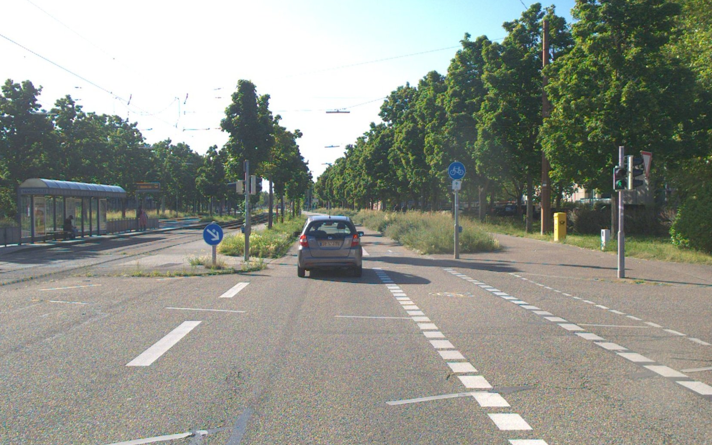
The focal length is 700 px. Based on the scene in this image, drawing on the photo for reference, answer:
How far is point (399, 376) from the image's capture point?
22.8 ft

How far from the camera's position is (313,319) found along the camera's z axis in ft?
34.9

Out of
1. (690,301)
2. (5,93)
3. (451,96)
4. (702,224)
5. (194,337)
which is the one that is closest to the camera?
(194,337)

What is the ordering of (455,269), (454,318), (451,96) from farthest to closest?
1. (451,96)
2. (455,269)
3. (454,318)

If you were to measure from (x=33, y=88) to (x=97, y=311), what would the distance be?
195 feet

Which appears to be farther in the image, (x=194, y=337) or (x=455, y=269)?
(x=455, y=269)

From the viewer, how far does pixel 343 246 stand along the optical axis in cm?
1698

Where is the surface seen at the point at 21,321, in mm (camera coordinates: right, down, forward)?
(-4915, 1394, 10289)

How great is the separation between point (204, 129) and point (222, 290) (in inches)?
949

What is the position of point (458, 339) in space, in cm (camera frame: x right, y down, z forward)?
(132, 142, 893)

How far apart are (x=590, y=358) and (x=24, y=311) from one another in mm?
8786

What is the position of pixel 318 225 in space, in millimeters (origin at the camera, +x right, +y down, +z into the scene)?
(-1003, 68, 18669)

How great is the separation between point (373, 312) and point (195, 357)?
412 centimetres

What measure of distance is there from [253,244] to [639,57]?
15.9 m

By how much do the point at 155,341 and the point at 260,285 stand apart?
22.6 ft

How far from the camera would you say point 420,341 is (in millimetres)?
8732

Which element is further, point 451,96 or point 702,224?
point 451,96

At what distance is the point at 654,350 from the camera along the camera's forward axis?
27.2ft

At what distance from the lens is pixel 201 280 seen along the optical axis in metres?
16.7

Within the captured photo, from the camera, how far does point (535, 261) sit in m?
22.2

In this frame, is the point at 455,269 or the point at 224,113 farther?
the point at 224,113

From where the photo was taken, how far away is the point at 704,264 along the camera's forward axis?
2043 cm

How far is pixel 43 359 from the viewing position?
764 cm
